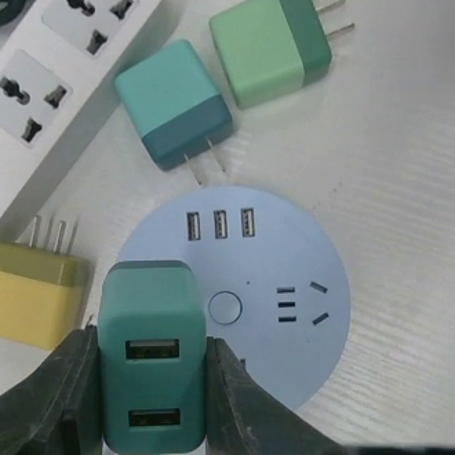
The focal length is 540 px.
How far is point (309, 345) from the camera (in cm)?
23.3
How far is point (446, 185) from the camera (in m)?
0.25
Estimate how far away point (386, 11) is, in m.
0.25
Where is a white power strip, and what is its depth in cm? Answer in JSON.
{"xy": [43, 98], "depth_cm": 24.4}
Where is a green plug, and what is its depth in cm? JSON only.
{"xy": [270, 40], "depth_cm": 23.5}
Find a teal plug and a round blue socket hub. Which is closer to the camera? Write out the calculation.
Teal plug: pixel (150, 320), depth: about 12.4 cm
Round blue socket hub: pixel (266, 268), depth: about 23.4 cm
Compare the depths: 12.4 < 23.4
Closer to the camera: teal plug
